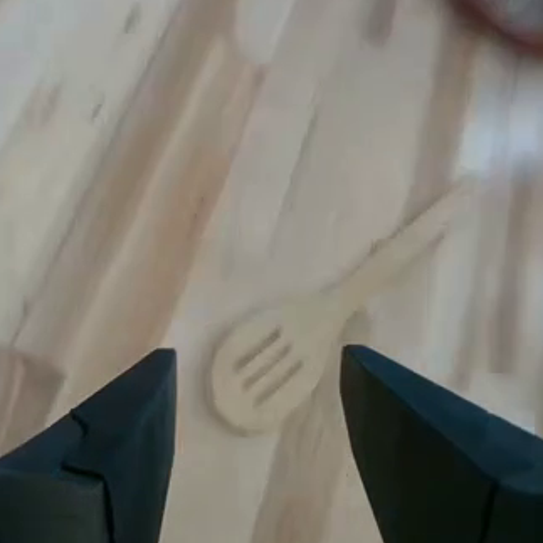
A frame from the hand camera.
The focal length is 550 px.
In this image, the slotted wooden spatula at (269, 362) sits on the gripper's right.
The remaining forward travel before the fingers are even with the slotted wooden spatula at (269, 362) is 0.21 meters.
